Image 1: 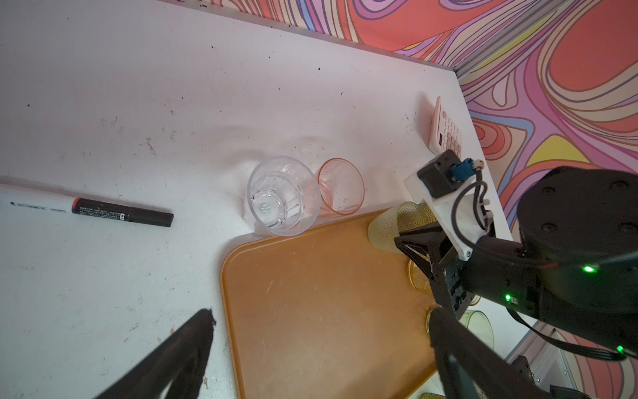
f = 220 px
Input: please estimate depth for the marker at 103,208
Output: Around 0.224 m
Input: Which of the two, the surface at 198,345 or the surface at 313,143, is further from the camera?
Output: The surface at 313,143
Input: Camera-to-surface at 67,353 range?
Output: Around 0.203 m
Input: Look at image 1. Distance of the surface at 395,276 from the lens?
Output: Around 0.396 m
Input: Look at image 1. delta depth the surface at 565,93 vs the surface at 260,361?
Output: Around 0.281 m
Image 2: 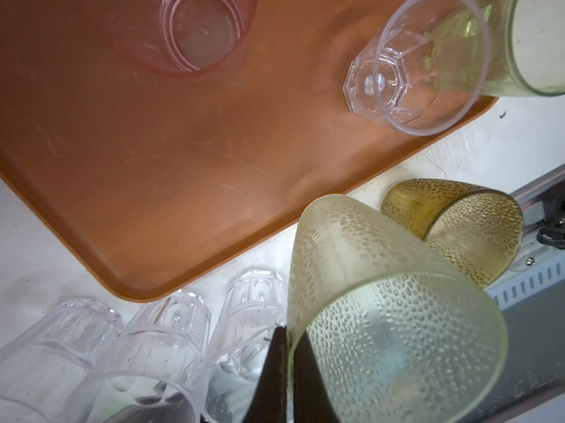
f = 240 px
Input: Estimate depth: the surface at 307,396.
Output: Around 0.062 m
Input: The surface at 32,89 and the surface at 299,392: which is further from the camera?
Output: The surface at 32,89
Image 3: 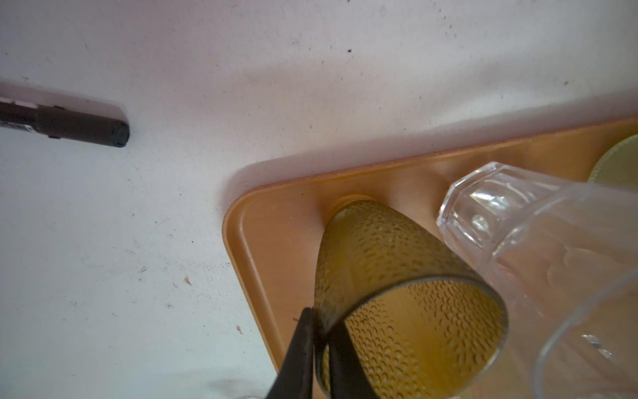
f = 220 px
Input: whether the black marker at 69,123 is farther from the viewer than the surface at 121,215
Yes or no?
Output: No
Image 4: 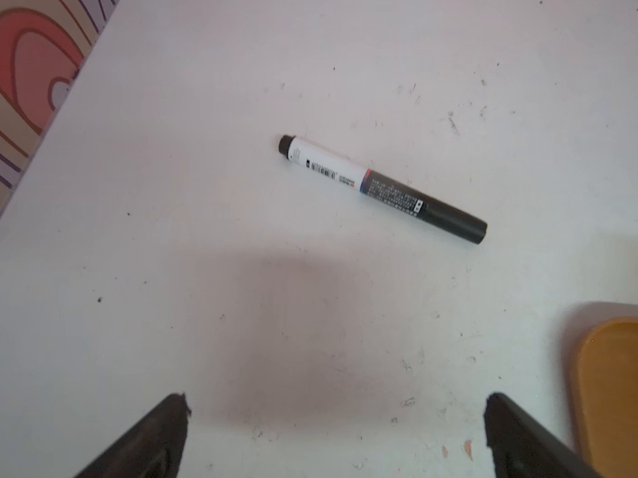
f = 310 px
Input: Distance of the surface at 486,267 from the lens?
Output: Around 0.187 m
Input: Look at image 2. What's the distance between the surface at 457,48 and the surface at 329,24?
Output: Around 0.086 m
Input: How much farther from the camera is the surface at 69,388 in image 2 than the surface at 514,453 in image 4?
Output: 0.092 m
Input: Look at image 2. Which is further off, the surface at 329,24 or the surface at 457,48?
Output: The surface at 329,24
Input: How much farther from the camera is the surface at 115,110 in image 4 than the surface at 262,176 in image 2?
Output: 0.052 m
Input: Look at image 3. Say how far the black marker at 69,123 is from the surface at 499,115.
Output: Around 0.237 m
